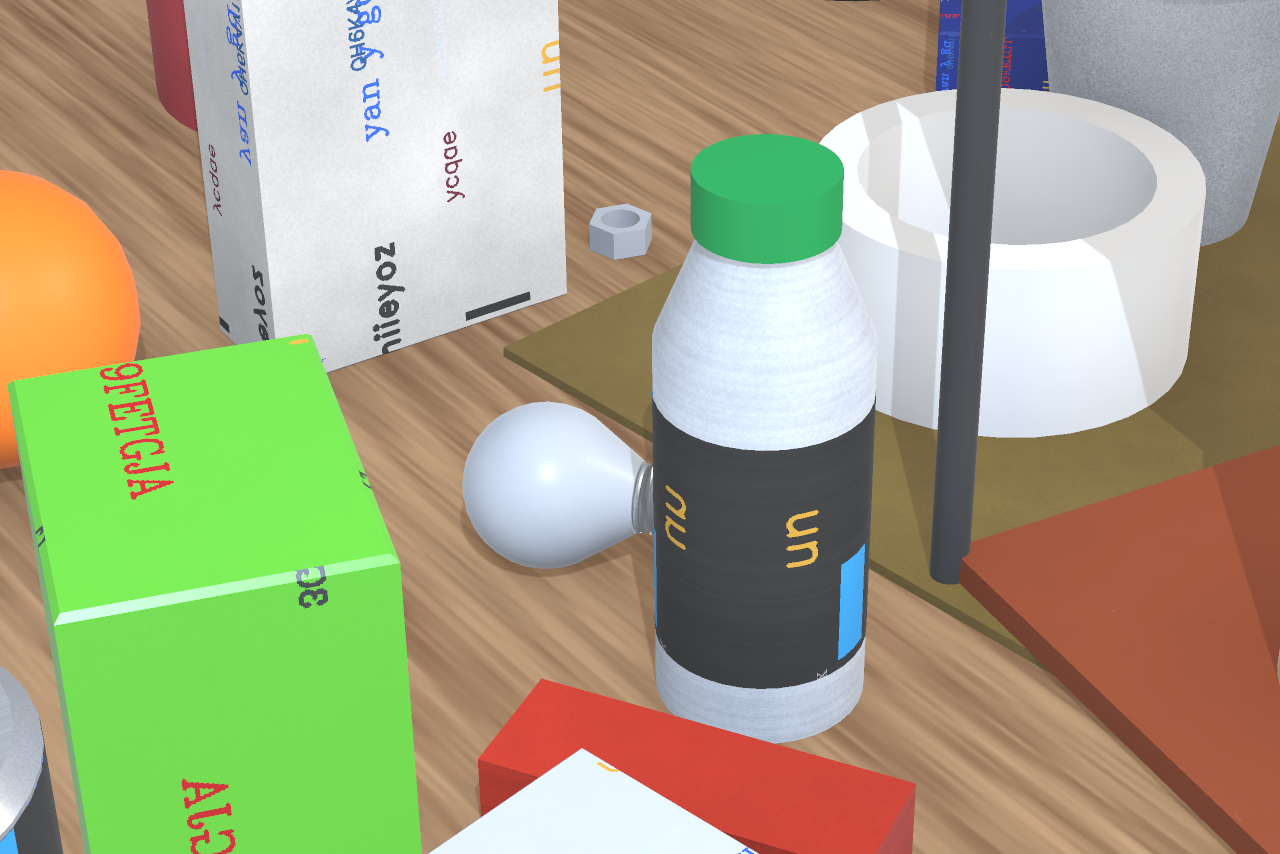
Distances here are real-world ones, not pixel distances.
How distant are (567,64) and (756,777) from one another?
0.38 m

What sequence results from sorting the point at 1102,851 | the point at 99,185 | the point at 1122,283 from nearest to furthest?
1. the point at 1102,851
2. the point at 1122,283
3. the point at 99,185

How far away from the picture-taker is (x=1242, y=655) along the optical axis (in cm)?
57.9

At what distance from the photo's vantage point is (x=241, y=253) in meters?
0.69

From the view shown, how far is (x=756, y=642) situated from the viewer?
55.7cm

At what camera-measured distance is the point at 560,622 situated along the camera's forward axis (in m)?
0.61

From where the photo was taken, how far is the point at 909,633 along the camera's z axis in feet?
1.98

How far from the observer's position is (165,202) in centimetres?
78.3

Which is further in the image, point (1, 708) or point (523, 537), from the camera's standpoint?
point (523, 537)

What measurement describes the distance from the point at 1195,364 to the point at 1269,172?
11.5 cm

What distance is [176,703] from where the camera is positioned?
10.76 inches

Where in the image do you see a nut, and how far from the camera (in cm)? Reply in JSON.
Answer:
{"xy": [620, 231], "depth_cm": 74.7}

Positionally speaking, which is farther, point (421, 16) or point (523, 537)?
point (421, 16)

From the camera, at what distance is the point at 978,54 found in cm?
54.2

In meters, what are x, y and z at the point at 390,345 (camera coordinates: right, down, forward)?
(-0.066, -0.022, 0.708)

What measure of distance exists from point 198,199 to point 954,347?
0.946 ft

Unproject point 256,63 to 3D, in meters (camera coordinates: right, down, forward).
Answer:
(-0.093, -0.088, 0.645)

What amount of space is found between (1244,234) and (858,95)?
5.57 inches
